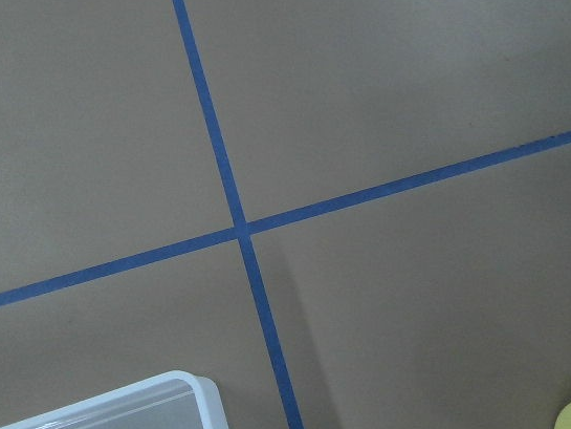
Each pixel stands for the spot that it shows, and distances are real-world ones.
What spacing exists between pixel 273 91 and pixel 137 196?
0.451ft

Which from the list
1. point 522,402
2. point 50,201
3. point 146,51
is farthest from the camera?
point 146,51

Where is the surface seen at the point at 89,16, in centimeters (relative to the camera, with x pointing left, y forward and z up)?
(16.9, 41.6, 17.1)

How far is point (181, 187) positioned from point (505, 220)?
0.811 ft

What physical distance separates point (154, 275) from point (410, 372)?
197mm

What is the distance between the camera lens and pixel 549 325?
0.35m

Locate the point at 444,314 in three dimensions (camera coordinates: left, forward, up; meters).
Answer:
(-0.114, 0.353, -0.071)

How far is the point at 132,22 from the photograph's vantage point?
1.357ft

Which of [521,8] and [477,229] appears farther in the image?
[521,8]

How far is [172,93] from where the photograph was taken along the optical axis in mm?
397

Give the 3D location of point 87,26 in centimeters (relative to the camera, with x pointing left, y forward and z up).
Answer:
(17.0, 41.4, 16.1)

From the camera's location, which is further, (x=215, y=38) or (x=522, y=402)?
(x=215, y=38)

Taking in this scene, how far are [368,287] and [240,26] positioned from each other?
0.24 metres

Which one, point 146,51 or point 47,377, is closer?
point 47,377

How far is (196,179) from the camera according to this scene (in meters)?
0.38

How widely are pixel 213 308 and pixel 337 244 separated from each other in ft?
0.34

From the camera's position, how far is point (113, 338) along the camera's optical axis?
35.4 centimetres

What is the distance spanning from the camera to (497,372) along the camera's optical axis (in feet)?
1.12

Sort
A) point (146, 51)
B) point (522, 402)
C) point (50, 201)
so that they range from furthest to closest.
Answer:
point (146, 51)
point (50, 201)
point (522, 402)

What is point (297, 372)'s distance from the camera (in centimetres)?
34.6

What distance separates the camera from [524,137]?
38.2cm

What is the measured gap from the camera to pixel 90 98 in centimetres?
39.8

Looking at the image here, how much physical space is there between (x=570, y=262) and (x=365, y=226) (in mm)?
151
